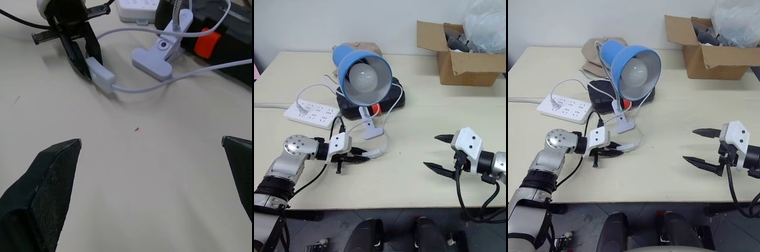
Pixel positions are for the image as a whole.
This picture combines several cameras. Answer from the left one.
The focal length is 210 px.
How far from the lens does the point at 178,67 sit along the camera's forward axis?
1.118 ft

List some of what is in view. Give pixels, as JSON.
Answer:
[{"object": "cord", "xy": [187, 75]}]

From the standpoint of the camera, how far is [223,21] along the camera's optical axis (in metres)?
0.306

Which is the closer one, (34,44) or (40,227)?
(40,227)

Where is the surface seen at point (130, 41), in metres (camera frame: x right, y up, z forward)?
(0.008, 0.151, 0.369)

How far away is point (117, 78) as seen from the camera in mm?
308

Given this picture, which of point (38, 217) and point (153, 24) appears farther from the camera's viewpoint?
point (153, 24)

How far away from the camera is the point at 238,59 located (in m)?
0.306

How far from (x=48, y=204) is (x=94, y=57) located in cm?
24.9

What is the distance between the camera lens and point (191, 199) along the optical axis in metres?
0.205

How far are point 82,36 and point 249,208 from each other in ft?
0.977

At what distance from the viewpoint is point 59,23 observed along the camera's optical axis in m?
0.271

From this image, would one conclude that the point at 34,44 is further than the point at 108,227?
Yes

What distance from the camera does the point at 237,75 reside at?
0.328m

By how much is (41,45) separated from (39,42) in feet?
0.184

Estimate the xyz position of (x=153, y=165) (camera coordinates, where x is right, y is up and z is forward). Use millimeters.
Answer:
(31, -44, 227)

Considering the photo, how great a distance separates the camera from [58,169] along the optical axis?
0.245ft

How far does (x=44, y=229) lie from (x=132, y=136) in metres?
0.189
